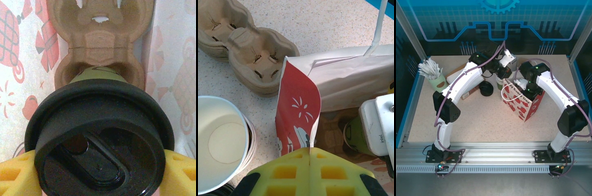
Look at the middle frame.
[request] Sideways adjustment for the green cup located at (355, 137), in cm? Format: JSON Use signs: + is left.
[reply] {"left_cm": -7.4}
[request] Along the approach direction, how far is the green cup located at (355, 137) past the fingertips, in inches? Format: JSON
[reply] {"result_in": 5.2}
